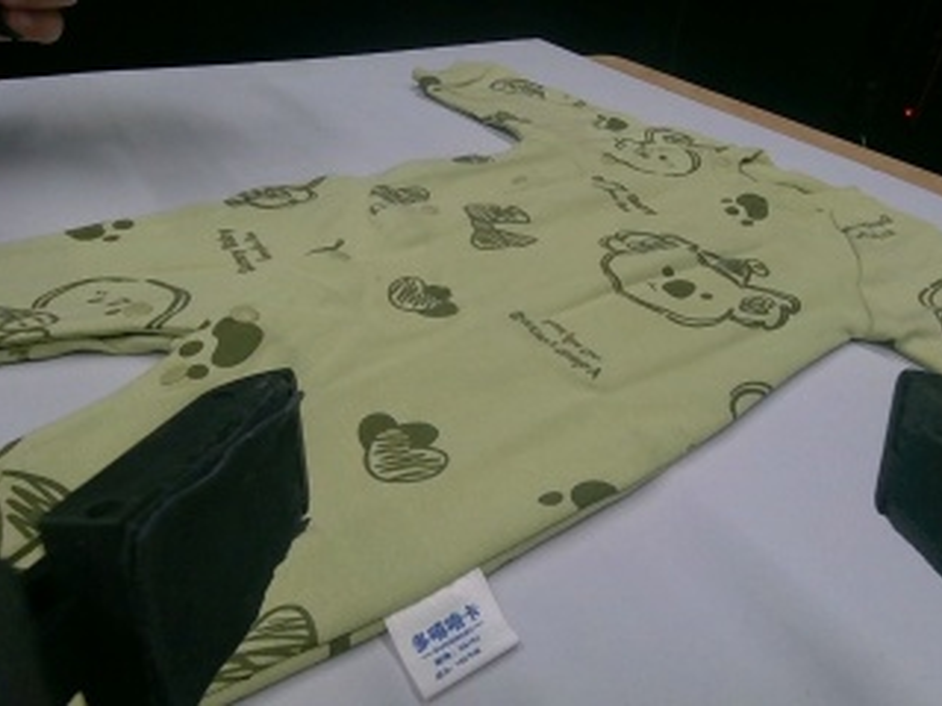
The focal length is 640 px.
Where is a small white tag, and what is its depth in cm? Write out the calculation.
Position in the image: (451, 630)
Edges: (402, 662), (499, 606)
Span in the image = sqrt((499 - 402)**2 + (662 - 606)**2) = 112 px
Physical span ~ 2.5 cm
Depth = focal length * physical span / span in the image = 640 * 2.5 / 112 = 14.3 cm
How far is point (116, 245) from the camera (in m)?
0.279
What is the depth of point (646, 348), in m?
0.243
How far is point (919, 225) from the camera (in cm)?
34.2
